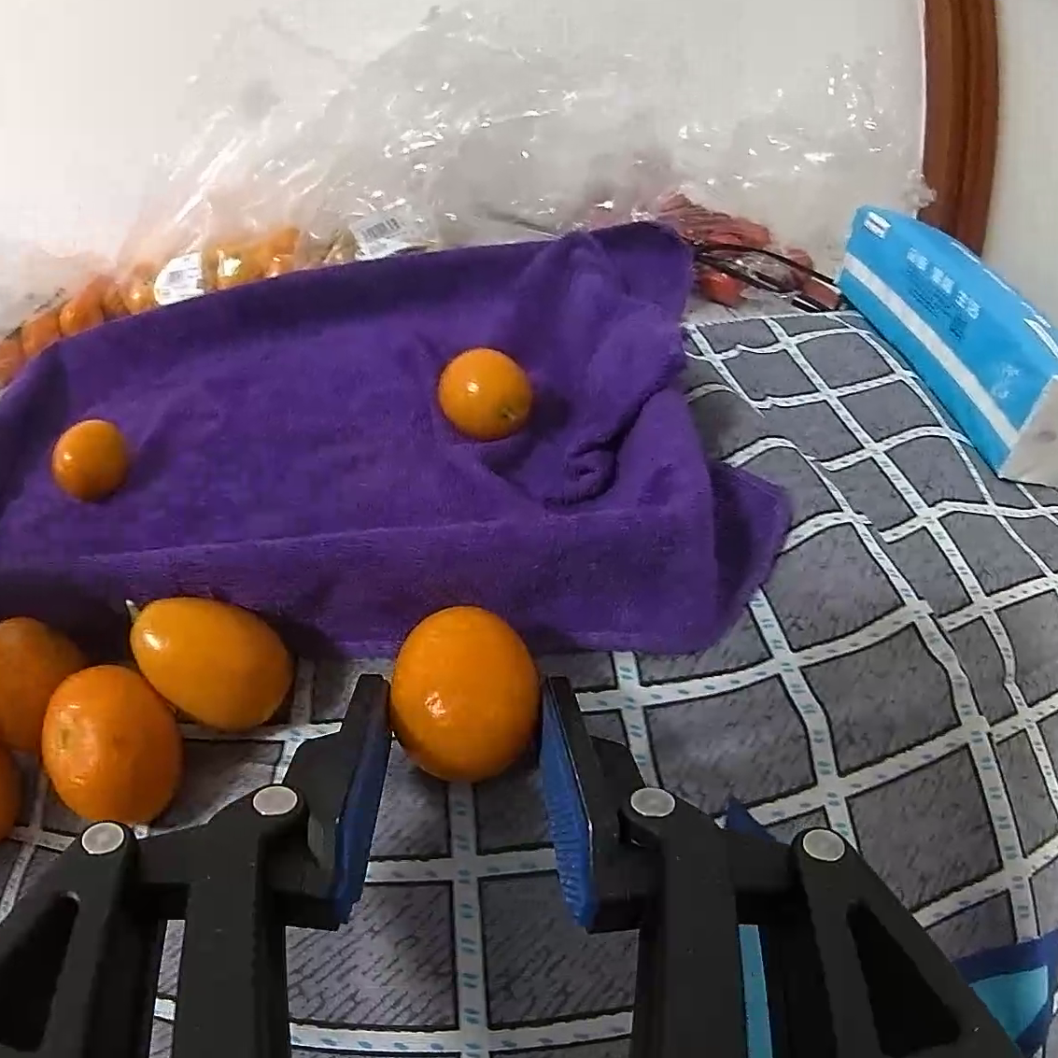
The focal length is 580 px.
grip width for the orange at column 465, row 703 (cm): 2.9
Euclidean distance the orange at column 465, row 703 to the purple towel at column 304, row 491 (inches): 4.6
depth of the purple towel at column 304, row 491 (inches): 7.6
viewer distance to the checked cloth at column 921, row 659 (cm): 11.0
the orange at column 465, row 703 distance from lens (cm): 10.2
